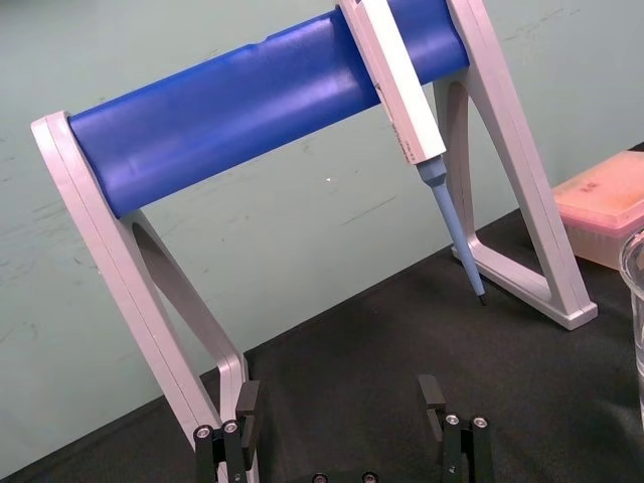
Please compute the straight-line distance between the spot at pixel (x=370, y=143) and the spot at pixel (x=208, y=243).
A: 31.9 centimeters
B: 139.4 centimeters
C: 66.7 centimeters
D: 15.2 centimeters
A
How far into the scene is the spot at pixel (x=181, y=360), counting from the camera?
A: 26.9 centimeters
B: 17.9 centimeters
A
As seen in the photo, which lies farther from the camera: the spot at pixel (x=302, y=127) or the spot at pixel (x=191, y=224)?
A: the spot at pixel (x=191, y=224)
B: the spot at pixel (x=302, y=127)
A
Of the spot at pixel (x=132, y=451) and the spot at pixel (x=370, y=143), is the latter farther from the camera?
A: No
B: Yes
B
Let me know the depth of the spot at pixel (x=273, y=213).
A: 124.9 centimeters
B: 67.3 centimeters
B
